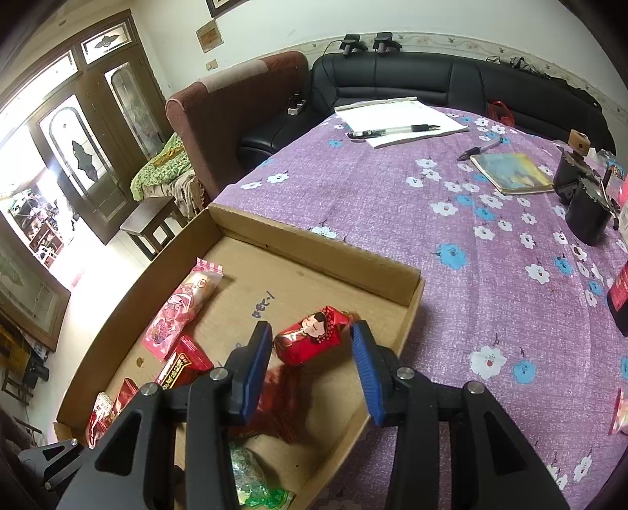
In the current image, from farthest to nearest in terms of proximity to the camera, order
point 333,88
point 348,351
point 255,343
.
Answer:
1. point 333,88
2. point 348,351
3. point 255,343

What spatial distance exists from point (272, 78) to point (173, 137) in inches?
59.16

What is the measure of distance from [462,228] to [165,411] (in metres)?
0.235

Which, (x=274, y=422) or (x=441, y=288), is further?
(x=441, y=288)

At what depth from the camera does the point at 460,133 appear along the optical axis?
0.291m

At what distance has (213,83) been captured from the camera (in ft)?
2.764

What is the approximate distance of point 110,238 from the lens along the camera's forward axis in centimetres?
208.9

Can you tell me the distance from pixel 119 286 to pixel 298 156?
198.8 cm

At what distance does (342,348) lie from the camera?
144 millimetres

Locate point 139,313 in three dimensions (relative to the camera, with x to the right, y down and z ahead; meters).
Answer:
(-0.162, 0.046, 0.180)

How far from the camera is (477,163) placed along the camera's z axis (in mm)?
234

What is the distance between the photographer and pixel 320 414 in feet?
0.397

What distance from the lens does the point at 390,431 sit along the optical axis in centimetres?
10.7

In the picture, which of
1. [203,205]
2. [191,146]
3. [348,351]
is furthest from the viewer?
[203,205]

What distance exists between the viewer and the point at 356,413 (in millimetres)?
114

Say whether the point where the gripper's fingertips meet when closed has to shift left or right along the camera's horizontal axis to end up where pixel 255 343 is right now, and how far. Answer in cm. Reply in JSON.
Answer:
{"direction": "left", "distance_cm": 2.5}

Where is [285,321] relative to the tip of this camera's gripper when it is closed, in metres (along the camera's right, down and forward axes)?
(-0.020, 0.004, 0.035)

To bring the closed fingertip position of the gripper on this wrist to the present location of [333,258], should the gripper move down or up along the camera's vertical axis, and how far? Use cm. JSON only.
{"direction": "up", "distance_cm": 4.0}

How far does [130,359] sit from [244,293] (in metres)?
0.136

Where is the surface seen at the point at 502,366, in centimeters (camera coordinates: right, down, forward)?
(12.2, 6.6, 10.8)

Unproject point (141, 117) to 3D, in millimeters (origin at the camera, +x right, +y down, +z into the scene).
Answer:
(-2052, -1754, 1948)

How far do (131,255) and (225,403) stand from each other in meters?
2.313

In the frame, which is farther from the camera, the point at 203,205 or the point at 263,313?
the point at 203,205

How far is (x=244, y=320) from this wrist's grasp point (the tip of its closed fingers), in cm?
6.6

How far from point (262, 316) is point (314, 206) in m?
0.122

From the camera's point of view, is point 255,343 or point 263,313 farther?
point 263,313

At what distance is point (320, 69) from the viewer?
1.065 meters
